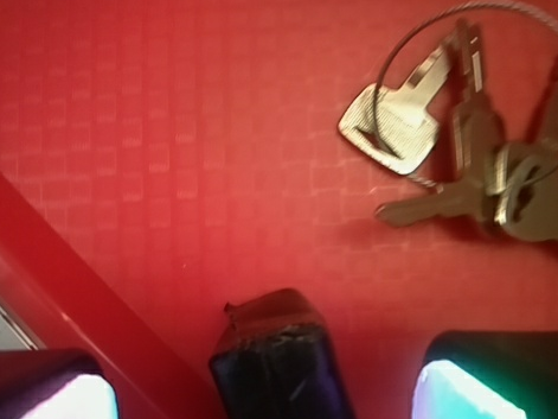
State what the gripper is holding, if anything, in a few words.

Nothing in its grip

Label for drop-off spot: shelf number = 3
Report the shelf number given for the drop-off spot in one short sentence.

The drop-off spot is shelf number 3.

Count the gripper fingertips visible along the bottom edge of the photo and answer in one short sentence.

There are two gripper fingertips visible.

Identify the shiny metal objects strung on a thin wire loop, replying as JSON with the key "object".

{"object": "keys"}

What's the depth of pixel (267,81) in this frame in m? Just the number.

0.114

